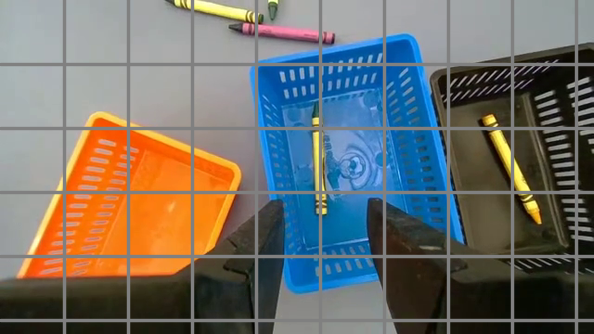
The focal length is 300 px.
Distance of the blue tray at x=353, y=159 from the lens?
About 249 mm.
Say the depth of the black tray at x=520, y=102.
About 245 mm.
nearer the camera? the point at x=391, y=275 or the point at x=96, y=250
The point at x=391, y=275.
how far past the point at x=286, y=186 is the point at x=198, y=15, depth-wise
About 42 mm.
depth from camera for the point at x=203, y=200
About 252 mm.
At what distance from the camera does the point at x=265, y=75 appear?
About 211 mm.
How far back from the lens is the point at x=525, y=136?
About 243 mm.
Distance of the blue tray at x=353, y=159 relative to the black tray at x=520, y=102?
About 143 mm.
